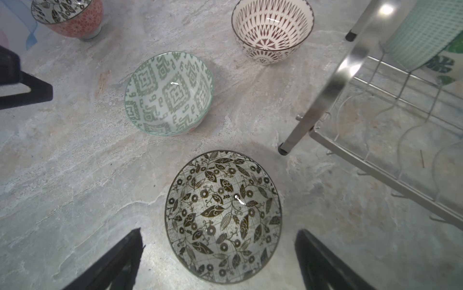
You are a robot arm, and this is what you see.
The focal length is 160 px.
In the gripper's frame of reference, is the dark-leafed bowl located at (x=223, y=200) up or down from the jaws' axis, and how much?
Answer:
Down: 73 mm.
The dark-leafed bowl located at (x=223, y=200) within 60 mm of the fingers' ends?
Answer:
No.
